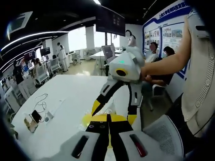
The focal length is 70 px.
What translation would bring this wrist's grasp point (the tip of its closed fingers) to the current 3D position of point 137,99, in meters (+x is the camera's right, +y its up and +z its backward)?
(0.072, 0.004, -0.035)

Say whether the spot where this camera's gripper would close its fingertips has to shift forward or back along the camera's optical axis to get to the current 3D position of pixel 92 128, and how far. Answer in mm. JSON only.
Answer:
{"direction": "back", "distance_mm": 59}

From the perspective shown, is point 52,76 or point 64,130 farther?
point 52,76

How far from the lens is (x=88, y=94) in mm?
565

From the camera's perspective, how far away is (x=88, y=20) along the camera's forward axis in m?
2.996

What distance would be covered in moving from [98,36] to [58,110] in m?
4.911

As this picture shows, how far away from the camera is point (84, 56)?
15.037ft

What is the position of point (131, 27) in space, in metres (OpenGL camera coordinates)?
(1.426, 3.295, -3.414)

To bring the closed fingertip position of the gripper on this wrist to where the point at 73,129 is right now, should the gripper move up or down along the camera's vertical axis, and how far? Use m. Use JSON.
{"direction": "down", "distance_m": 0.224}

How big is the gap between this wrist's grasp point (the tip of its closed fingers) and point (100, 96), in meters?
0.077

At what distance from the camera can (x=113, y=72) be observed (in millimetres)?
170

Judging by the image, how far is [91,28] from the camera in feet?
12.725

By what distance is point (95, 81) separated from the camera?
75.4 centimetres

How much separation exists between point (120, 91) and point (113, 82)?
15.99 inches

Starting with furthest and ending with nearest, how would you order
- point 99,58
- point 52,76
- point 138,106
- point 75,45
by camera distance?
1. point 75,45
2. point 52,76
3. point 99,58
4. point 138,106

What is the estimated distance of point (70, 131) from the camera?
0.274 metres

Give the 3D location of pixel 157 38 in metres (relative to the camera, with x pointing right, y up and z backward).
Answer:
(1.769, 1.505, -1.810)

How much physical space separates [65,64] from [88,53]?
6.239 ft

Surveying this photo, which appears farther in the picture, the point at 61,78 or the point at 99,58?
the point at 99,58

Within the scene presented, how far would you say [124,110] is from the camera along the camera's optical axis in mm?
418

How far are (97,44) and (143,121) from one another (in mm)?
4844

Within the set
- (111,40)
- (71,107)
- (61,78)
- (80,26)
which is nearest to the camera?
(71,107)

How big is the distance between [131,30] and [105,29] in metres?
4.111

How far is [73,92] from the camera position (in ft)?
1.908

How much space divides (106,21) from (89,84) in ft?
2.353

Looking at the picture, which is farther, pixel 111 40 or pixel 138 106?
pixel 111 40

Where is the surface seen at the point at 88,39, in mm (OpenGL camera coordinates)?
(-1460, 2871, -4291)
